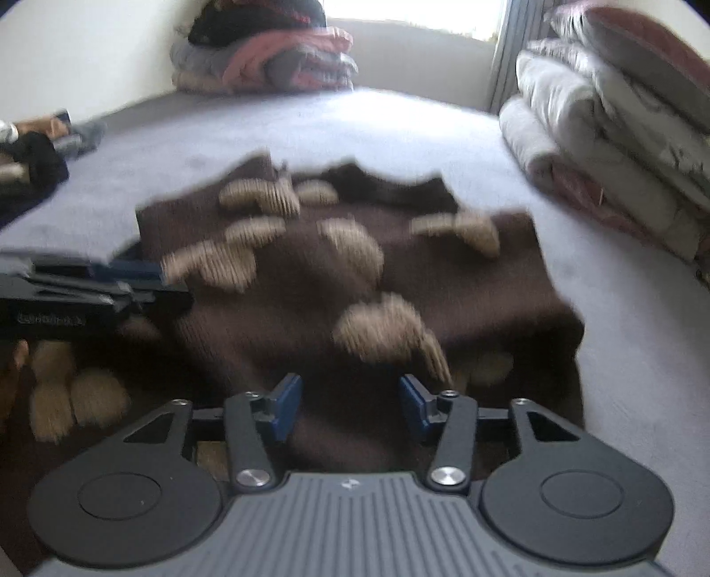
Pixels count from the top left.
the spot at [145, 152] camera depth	0.49 m
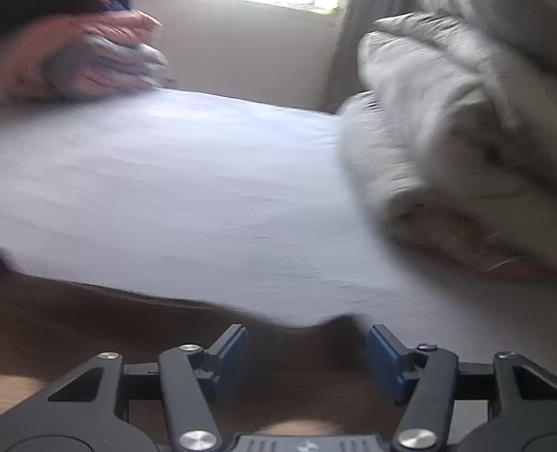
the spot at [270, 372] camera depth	0.21 m
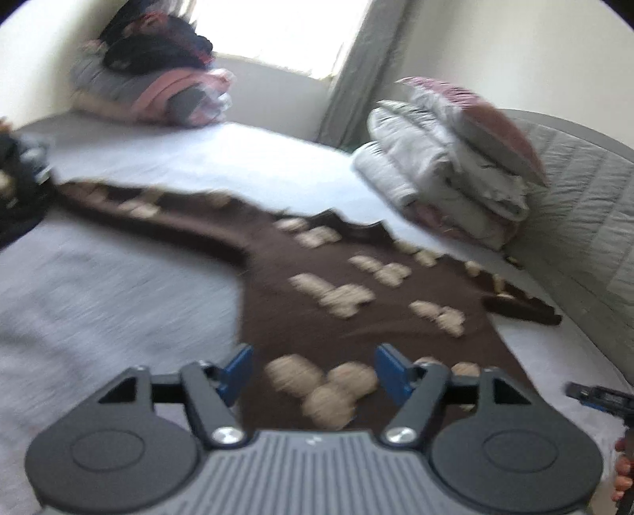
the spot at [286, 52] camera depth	2.04 m
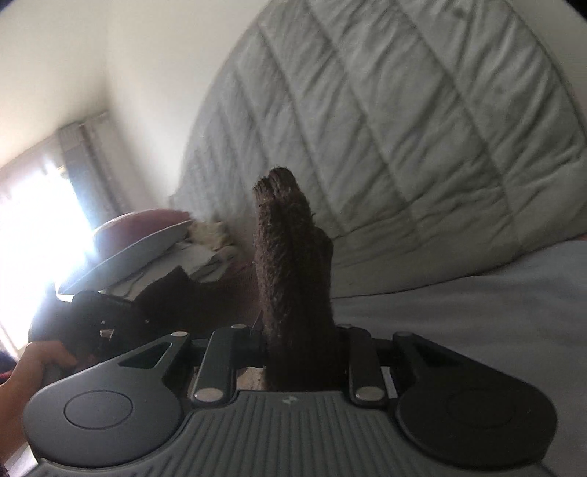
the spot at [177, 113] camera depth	1.04 m
